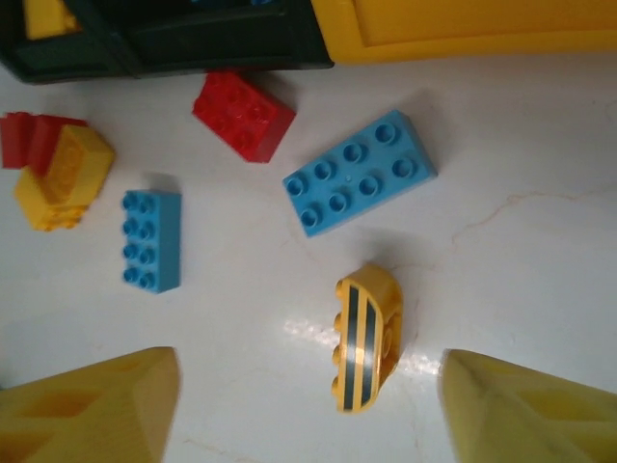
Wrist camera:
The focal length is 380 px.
Would shifting the long blue brick located at (359, 185) a little to the right in the picture bring it closer to the red brick located at (242, 114) there? -> no
After mirroring the image left-to-right, which would appear higher, the long blue brick located at (359, 185) or the red brick located at (242, 114)? -> the red brick
Suppose a detector swapped the horizontal pixel positions of the red brick located at (242, 114) and the long blue brick located at (359, 185), with x growing rightward. Would the x-value it gives the long blue brick located at (359, 185) be too small or too large? -> too small
